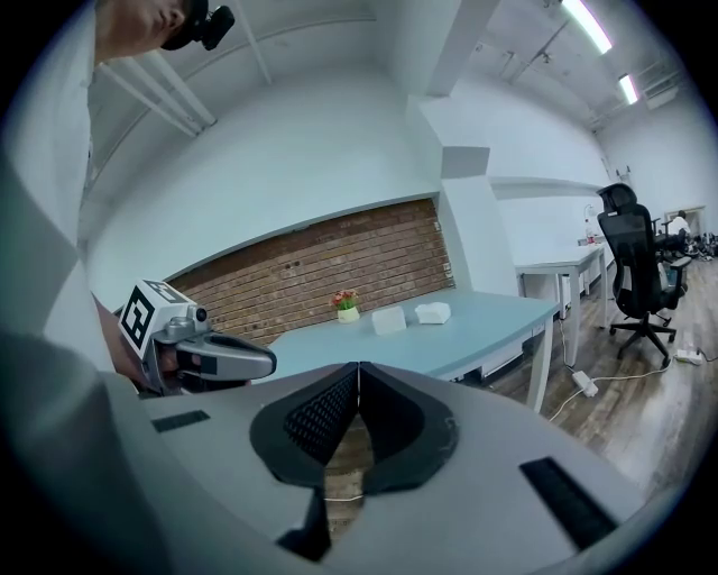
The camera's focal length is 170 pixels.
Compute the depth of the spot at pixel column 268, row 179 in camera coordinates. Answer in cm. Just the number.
96.9

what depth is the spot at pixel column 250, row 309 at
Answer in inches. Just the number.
44.2

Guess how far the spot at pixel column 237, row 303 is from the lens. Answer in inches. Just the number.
44.1

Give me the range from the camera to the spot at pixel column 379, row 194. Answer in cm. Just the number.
99.1

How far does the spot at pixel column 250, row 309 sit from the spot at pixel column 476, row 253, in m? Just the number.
1.600

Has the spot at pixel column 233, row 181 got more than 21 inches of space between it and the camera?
Yes.

